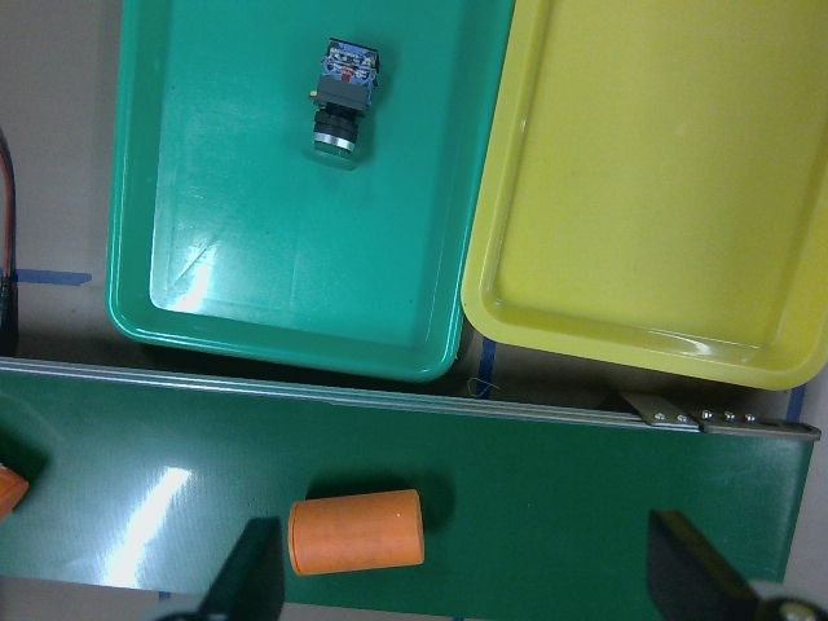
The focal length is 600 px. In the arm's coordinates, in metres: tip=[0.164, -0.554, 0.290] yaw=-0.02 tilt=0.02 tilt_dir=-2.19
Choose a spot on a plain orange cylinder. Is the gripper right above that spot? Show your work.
Plain orange cylinder: pixel (369, 531)
Where the gripper would land: (441, 346)
Offset right in the picture ≈ -0.047 m
Offset up in the picture ≈ -0.101 m
Picture right, in the arm's axes = (cos(yaw), sin(yaw)) = (cos(-0.02), sin(-0.02)) = (1.000, -0.020)
Picture up, in the arm's axes = (-sin(yaw), cos(yaw)) = (0.020, 1.000)
Move = offset right × picture right + offset up × picture up = -0.047 × (1.000, -0.020) + (-0.101) × (0.020, 1.000) = (-0.049, -0.100) m
New position = tip + move = (0.164, -0.554) + (-0.049, -0.100) = (0.115, -0.654) m
Length of the move = √((-0.049)² + (-0.100)²) = 0.111 m
Lined up (within 0.02 m)? 0.111 ≥ 0.02, so no
